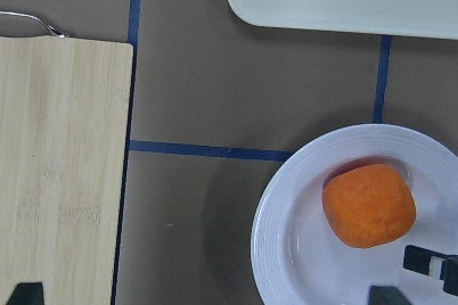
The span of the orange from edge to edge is 7.4 centimetres.
